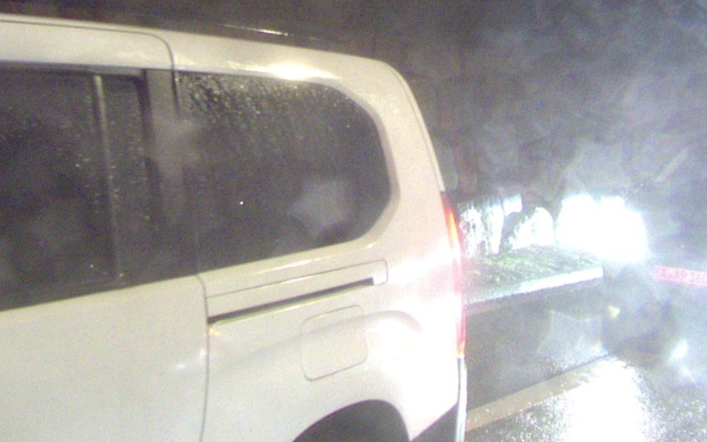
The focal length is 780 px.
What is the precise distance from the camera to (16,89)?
1586 millimetres

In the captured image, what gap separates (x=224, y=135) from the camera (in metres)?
1.99

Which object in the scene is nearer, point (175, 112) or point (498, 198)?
point (175, 112)

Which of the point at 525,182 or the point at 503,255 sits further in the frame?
the point at 525,182

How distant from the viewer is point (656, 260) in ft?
22.5

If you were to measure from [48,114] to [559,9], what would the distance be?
1952 cm

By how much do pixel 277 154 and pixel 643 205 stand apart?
221 inches

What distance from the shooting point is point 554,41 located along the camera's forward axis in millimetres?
19437

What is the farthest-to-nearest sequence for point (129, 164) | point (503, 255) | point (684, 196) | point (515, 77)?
1. point (515, 77)
2. point (503, 255)
3. point (684, 196)
4. point (129, 164)

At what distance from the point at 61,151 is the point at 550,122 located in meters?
9.98

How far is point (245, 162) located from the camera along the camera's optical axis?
2.07 m

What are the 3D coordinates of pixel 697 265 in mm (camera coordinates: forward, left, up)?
(6729, -2669, -306)

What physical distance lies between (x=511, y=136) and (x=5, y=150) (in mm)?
9315

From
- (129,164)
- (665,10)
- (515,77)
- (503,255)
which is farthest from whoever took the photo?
(665,10)

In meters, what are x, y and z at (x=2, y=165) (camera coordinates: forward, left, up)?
(1.50, 0.71, 0.10)

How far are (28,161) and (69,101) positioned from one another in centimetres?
17

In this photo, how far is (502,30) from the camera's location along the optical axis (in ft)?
58.5

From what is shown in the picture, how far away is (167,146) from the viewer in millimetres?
1837

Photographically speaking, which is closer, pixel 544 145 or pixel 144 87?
pixel 144 87

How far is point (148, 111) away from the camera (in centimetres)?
182

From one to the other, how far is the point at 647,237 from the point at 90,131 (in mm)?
6286

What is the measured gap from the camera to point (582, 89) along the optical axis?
11959 millimetres

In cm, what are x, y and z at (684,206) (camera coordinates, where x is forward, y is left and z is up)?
(685, -264, 15)
